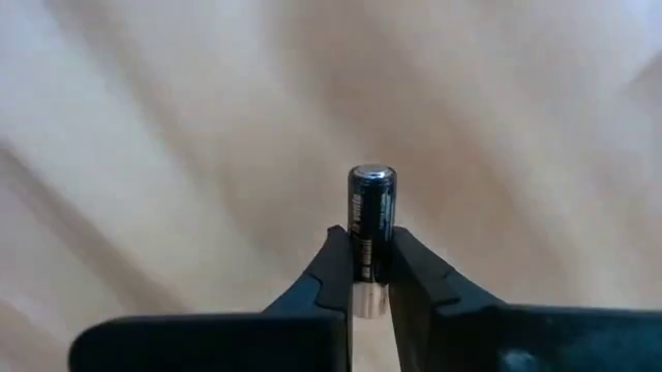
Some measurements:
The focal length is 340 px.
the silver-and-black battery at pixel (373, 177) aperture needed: 1 centimeter
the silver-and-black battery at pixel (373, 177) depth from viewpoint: 9 centimeters
